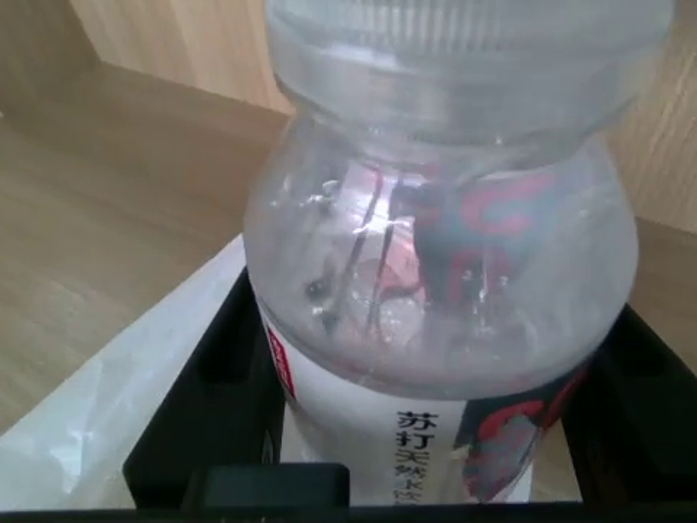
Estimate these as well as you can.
the spot at pixel (160, 313) distance to camera ... 0.196 meters
the spot at pixel (86, 204) distance to camera ... 0.469 meters
the spot at pixel (257, 109) distance to camera ... 0.571 meters
the spot at pixel (111, 90) distance to camera ... 0.624 meters
